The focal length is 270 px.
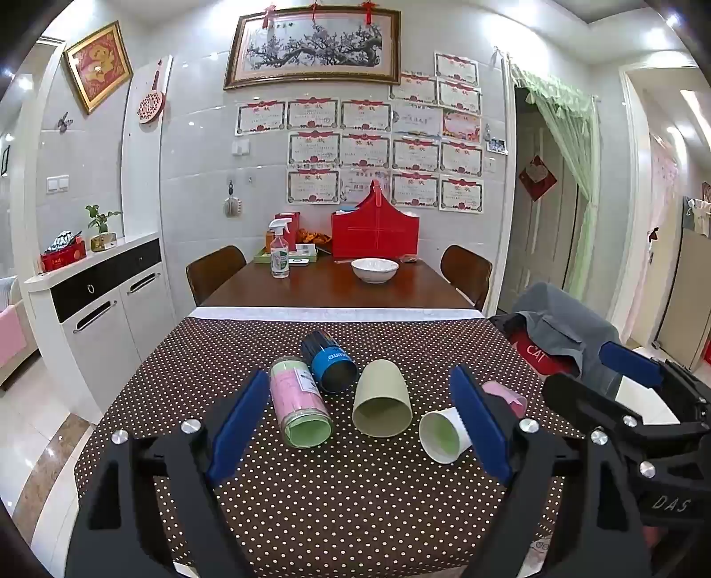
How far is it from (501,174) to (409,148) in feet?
1.918

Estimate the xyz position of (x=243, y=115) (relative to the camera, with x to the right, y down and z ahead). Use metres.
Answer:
(-0.604, -0.973, 1.130)

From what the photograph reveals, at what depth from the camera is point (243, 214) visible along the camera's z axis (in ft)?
4.397

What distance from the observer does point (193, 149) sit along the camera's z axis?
1.165m

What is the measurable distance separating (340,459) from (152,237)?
1587 mm

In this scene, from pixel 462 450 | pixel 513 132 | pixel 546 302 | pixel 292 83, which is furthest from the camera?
pixel 513 132

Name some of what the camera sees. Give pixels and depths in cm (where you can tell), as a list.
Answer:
- beige cup (383, 403)
- dotted tablecloth (356, 489): 26.1 cm

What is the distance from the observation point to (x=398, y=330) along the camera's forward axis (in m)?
0.624

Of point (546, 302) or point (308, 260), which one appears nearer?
point (546, 302)

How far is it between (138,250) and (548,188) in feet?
9.614

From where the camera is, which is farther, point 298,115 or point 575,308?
point 298,115

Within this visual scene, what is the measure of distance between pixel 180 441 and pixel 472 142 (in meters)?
1.656

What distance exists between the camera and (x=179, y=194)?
4.119 feet

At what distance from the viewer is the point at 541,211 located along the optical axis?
73.90 inches

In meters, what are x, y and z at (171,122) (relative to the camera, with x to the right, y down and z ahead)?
(-1.089, -1.026, 1.077)

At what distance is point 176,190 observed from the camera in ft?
4.080

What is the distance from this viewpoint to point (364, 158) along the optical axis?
127.8cm

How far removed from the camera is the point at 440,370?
481 mm
